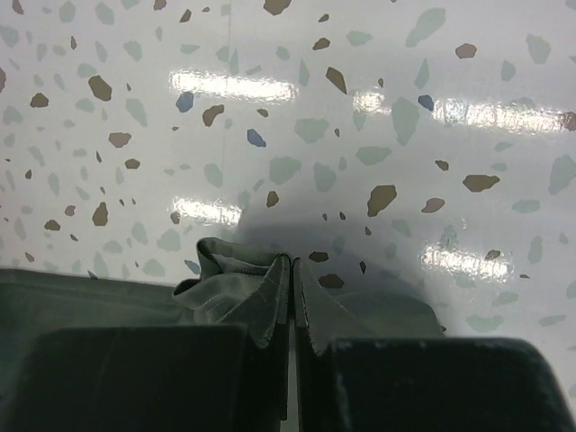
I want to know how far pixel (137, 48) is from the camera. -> 9.5 in
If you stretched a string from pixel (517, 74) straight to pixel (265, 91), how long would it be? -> 5.7 in
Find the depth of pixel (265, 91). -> 9.0 in
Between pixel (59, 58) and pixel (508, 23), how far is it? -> 11.7 in
